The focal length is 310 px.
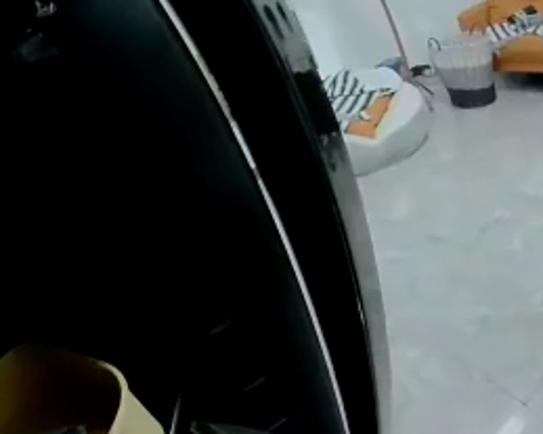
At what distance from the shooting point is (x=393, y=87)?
207.8 cm

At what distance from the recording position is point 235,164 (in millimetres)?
161

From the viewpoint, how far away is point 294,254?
199 millimetres

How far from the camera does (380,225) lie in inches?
56.35

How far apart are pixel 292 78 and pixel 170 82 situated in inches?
2.41

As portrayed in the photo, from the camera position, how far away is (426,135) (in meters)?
1.942

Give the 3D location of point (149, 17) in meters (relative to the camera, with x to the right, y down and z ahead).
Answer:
(-0.045, -0.089, 0.123)

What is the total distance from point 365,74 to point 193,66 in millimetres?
2357

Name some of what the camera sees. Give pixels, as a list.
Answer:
- container (28,391)

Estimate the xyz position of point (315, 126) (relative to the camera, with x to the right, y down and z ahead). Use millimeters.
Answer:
(24, -47, 174)

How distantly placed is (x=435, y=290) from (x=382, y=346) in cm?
88.1

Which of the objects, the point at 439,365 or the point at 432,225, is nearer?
the point at 439,365

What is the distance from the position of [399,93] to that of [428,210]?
0.960m

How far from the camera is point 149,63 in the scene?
13.1 centimetres

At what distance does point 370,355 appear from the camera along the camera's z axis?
0.822ft

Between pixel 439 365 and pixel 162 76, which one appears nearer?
pixel 162 76

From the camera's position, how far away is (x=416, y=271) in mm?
1138

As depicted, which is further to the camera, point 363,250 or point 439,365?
point 439,365
